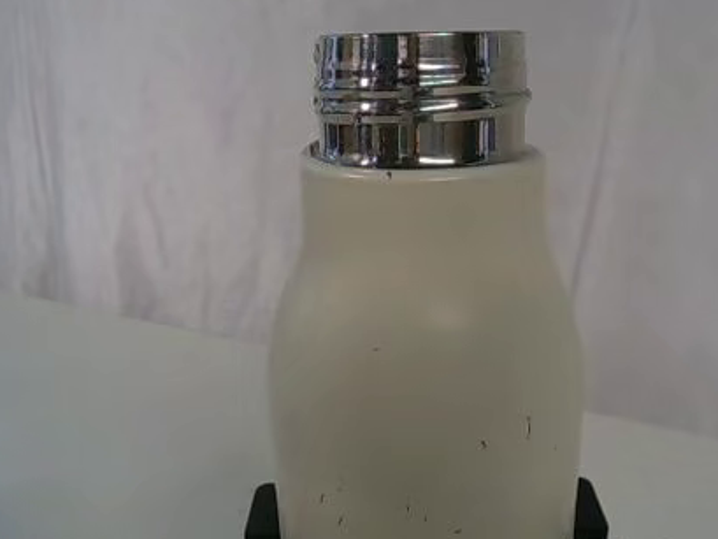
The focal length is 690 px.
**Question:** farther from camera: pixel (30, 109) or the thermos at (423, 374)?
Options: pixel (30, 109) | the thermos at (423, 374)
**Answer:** pixel (30, 109)

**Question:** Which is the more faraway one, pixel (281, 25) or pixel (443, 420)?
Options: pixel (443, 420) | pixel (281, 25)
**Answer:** pixel (281, 25)

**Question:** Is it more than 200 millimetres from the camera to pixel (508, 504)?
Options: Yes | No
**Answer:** No

